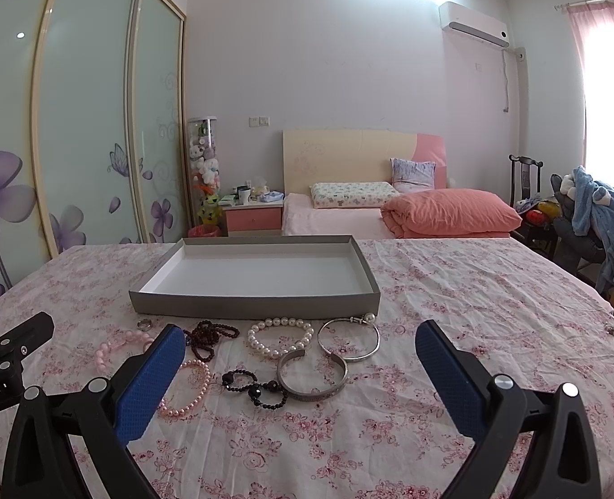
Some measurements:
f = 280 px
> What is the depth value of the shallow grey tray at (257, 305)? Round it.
Approximately 0.31m.
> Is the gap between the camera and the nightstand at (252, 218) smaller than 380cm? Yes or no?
yes
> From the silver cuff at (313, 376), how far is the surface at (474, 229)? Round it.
Around 1.26m.
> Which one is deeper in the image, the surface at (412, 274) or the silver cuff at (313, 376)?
I think the surface at (412, 274).
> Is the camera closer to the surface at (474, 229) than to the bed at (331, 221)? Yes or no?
yes
